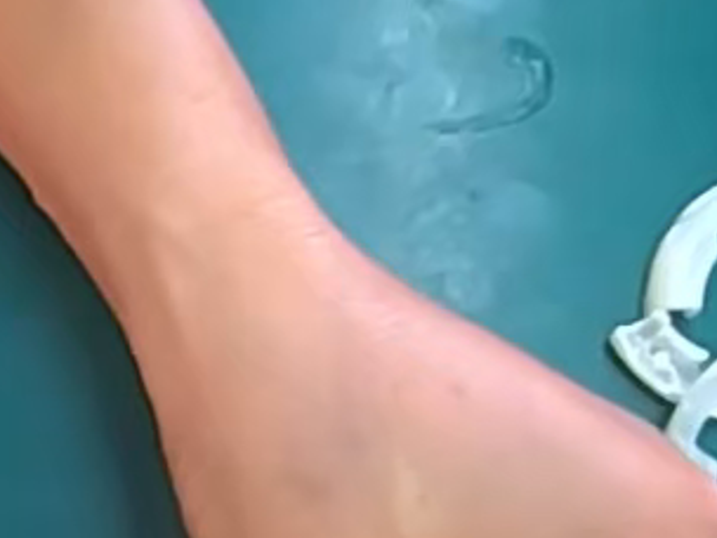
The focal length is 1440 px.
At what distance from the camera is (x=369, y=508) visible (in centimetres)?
21.1

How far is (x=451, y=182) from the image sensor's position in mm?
313

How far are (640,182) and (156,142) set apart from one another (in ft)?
0.413

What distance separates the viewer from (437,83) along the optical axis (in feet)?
1.045

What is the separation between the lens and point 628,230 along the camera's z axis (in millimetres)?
310

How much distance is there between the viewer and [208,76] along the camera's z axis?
0.780 ft

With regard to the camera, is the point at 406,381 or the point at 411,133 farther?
the point at 411,133

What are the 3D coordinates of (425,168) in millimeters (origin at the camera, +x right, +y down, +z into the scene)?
(15, -22, 314)

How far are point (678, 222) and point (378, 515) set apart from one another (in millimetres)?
126

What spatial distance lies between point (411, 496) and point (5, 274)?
0.392 ft

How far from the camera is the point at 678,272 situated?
30.5 cm

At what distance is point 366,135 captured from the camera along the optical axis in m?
0.317

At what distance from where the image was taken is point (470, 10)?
0.322 metres

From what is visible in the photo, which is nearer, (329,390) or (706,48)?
(329,390)

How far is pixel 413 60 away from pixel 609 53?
0.044 metres

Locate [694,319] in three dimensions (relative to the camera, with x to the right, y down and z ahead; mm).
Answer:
(71, 11, 305)

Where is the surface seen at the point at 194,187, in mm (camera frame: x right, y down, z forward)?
(-26, -13, 229)

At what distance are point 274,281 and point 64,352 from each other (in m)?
0.083

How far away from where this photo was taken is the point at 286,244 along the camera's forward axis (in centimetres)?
22.7

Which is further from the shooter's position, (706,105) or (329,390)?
(706,105)

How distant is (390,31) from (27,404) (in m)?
0.113
